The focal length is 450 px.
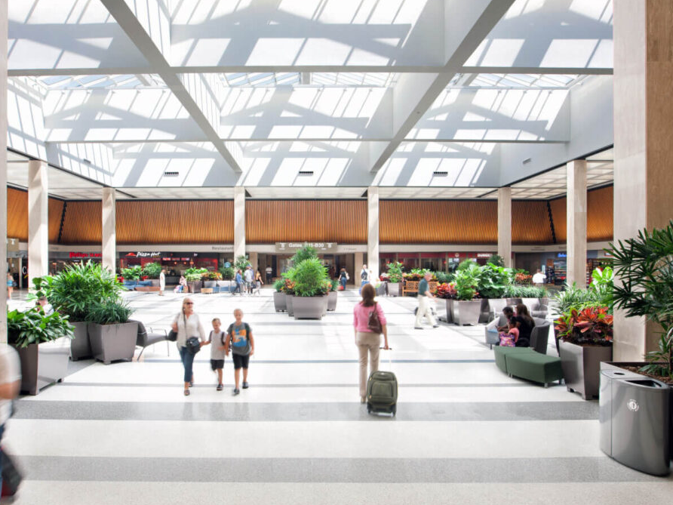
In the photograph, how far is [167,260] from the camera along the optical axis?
108 feet

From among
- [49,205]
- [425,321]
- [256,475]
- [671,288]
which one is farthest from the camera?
[49,205]

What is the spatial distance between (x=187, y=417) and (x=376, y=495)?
2.62 metres

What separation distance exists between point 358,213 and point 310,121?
15126 millimetres

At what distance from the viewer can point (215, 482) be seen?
11.6 feet

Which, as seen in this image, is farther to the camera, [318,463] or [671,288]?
[671,288]

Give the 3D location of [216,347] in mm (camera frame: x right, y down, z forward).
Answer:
(-1654, 1309, 6101)

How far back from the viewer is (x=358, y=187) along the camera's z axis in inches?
1088

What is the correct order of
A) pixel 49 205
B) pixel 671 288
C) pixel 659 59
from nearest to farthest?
1. pixel 671 288
2. pixel 659 59
3. pixel 49 205

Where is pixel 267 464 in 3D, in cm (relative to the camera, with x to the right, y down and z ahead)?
(-61, 187, 392)

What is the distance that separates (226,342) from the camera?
6.23 meters

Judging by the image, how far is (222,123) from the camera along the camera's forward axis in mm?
17692

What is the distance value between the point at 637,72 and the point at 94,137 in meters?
18.4

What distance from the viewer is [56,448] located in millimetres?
4110

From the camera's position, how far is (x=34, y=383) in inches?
226

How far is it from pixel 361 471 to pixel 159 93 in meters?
17.8

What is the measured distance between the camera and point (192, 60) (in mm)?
10442

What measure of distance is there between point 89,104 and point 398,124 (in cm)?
1265

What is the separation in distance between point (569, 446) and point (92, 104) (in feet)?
65.8

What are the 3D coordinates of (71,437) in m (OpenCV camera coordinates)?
(-2.70, 1.88, 4.38)

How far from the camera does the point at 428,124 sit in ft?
61.7

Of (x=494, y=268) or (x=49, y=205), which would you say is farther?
(x=49, y=205)

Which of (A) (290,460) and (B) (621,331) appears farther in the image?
(B) (621,331)
